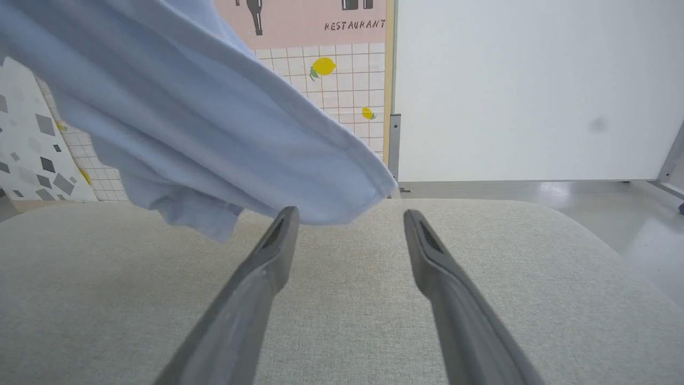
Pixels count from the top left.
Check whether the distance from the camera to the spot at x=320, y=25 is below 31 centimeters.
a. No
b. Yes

a

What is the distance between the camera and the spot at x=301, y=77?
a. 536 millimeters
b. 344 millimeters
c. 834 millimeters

c

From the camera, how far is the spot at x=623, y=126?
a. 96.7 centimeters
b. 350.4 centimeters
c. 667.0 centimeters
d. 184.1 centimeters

a

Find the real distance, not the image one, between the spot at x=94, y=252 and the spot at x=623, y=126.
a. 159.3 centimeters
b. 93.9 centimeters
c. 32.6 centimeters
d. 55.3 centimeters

a

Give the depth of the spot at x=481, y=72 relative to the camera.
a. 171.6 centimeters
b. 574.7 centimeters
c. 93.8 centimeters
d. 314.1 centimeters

c

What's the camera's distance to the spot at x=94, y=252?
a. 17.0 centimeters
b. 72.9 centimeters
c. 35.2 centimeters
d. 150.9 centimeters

c

